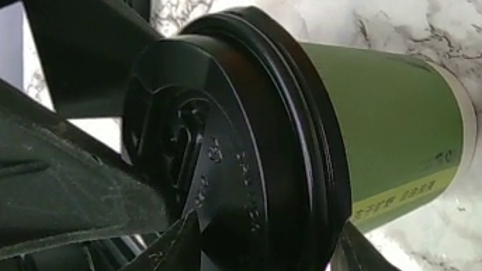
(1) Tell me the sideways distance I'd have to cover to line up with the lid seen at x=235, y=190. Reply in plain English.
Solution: The arm's lateral step to align the jaws with the lid seen at x=235, y=190 is 0.6 cm to the left.
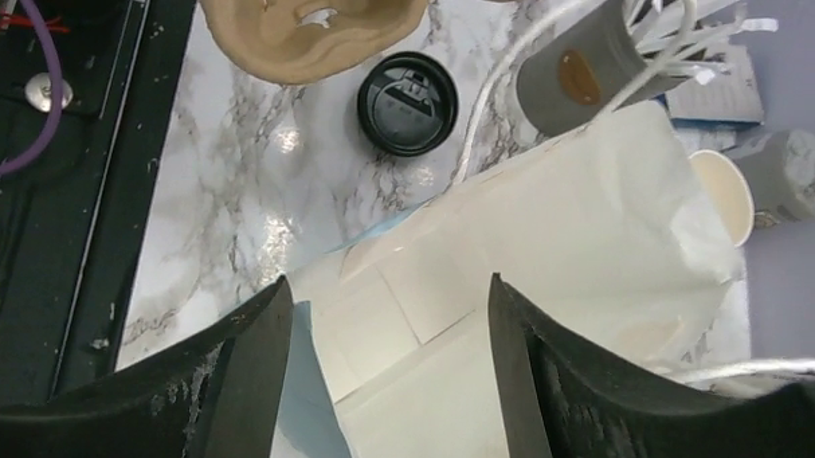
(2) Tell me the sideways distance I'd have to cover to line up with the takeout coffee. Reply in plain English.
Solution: The arm's lateral step to align the jaws with the takeout coffee is 0.6 cm to the right.
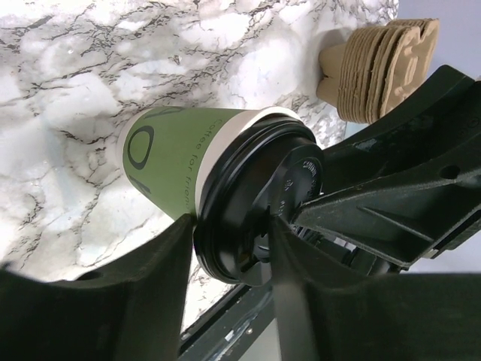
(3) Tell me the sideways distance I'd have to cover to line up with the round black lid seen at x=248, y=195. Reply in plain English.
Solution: The arm's lateral step to align the jaws with the round black lid seen at x=248, y=195 is 0.9 cm to the right.
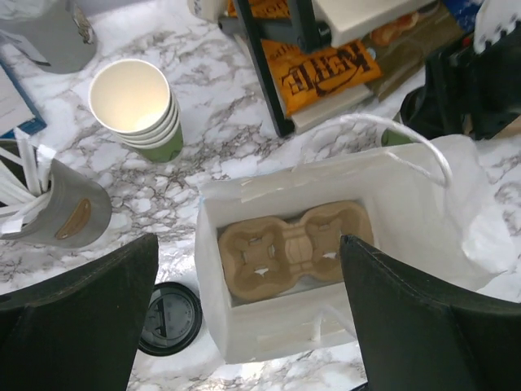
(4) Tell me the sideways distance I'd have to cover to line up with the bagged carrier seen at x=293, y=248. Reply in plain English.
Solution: The arm's lateral step to align the jaws with the bagged carrier seen at x=293, y=248 is 4.8 cm to the right.
